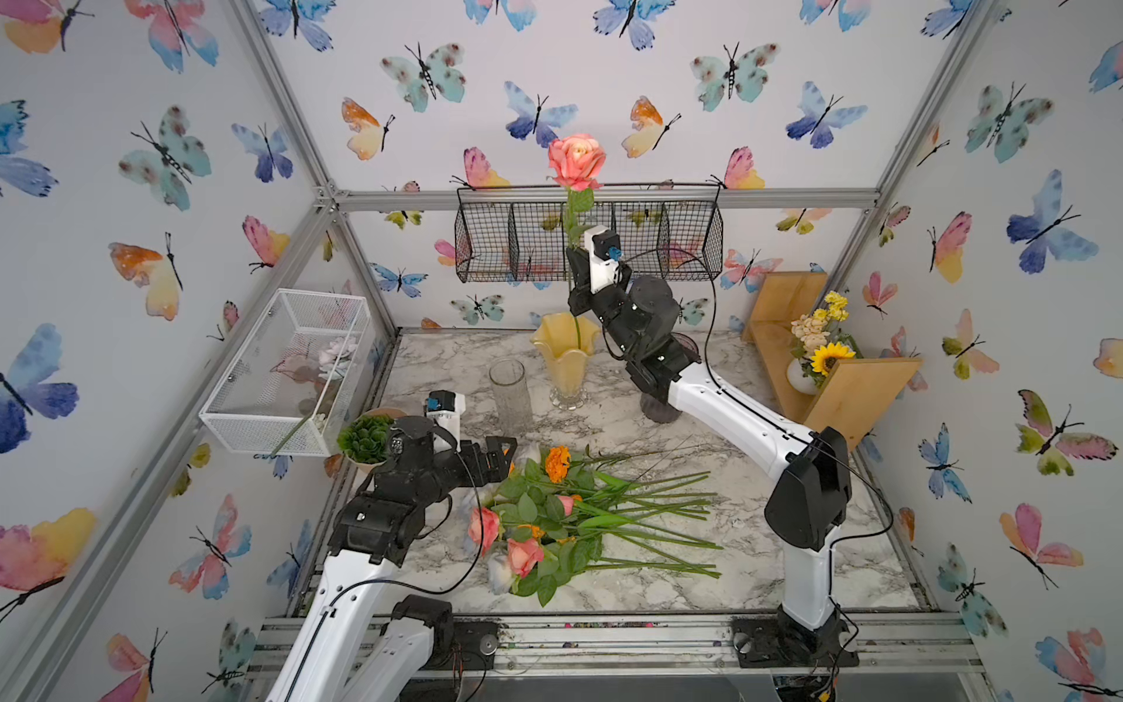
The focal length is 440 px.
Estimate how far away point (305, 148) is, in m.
0.856
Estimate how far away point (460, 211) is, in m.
0.944
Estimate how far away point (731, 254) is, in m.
1.089
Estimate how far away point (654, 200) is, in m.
0.943
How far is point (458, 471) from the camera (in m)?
0.624
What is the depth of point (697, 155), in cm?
91.4
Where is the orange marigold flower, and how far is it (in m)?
(558, 460), 0.880 m
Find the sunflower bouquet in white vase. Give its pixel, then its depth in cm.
(817, 350), 83.6 cm
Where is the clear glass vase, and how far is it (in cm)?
(507, 375), 95.5 cm
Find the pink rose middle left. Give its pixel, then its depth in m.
(486, 525), 0.768 m
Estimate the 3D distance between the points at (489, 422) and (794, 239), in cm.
84.4
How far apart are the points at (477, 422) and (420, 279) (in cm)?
41.1
